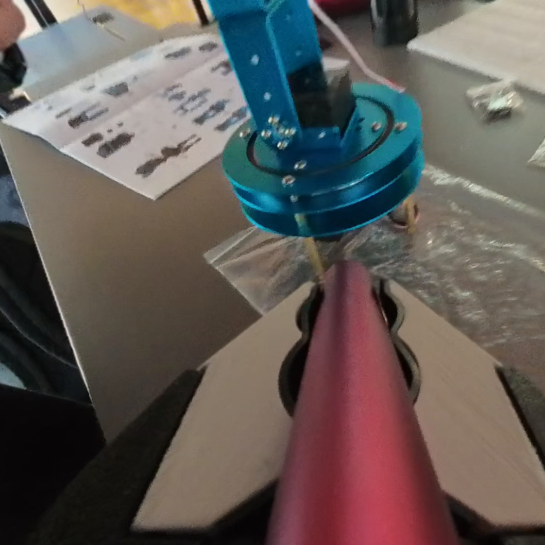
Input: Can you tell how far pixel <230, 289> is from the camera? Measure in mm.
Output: 303 mm
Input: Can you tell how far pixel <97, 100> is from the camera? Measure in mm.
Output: 641 mm
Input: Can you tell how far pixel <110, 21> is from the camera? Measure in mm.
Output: 3079 mm
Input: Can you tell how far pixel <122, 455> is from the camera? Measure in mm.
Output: 77 mm
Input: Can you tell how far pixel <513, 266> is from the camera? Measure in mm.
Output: 231 mm
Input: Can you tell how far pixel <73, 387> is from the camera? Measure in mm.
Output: 1057 mm
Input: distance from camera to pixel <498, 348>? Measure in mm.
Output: 197 mm
